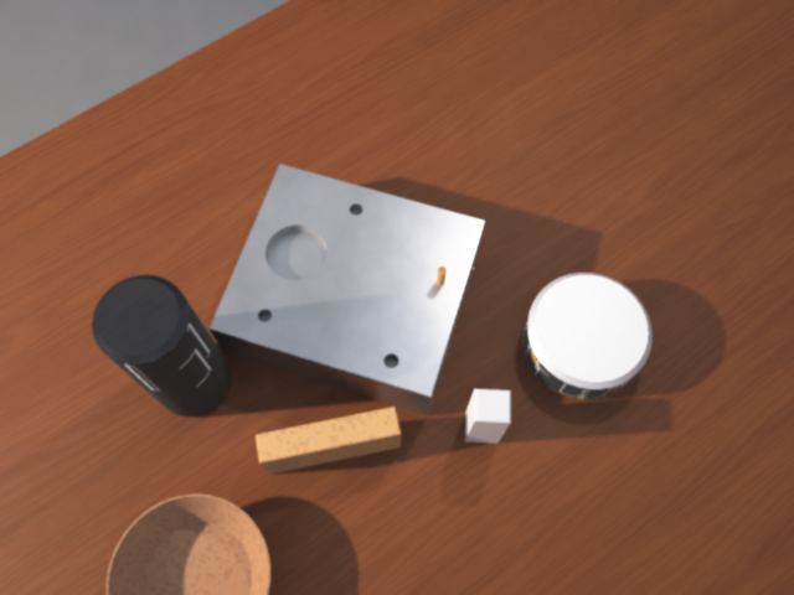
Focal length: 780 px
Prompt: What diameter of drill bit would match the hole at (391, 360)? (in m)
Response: ~0.010 meters

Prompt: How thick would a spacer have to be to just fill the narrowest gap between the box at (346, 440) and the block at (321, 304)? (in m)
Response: ~0.011 meters

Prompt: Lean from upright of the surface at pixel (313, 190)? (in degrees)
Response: ~90°

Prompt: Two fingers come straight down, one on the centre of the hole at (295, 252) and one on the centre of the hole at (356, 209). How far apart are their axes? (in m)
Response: ~0.052 meters

